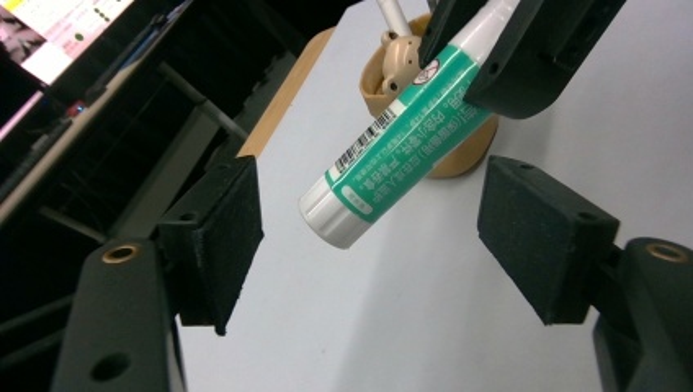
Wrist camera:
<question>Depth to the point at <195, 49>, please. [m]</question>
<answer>2.171 m</answer>
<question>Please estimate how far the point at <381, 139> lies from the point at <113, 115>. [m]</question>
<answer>1.136 m</answer>
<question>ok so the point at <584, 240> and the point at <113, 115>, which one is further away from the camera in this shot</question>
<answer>The point at <113, 115></answer>
